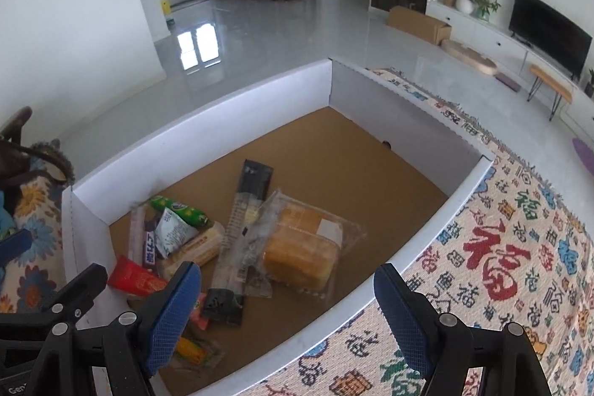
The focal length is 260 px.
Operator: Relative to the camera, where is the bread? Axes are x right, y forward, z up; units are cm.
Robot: (1.5, 23.8, -5.4)
